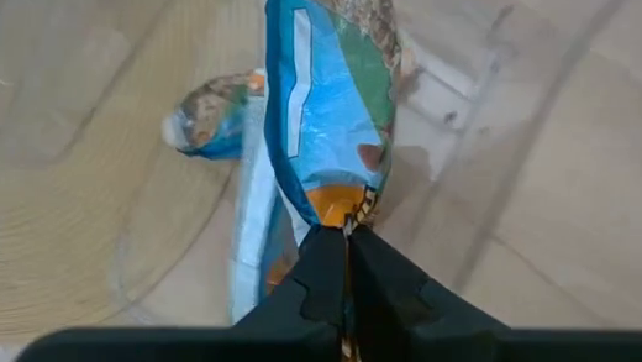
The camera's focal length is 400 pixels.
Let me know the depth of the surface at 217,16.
22.4 centimetres
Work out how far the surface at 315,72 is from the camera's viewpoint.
9.9 centimetres
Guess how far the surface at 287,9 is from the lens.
9.9 centimetres
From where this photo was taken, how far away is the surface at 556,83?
19.1 centimetres
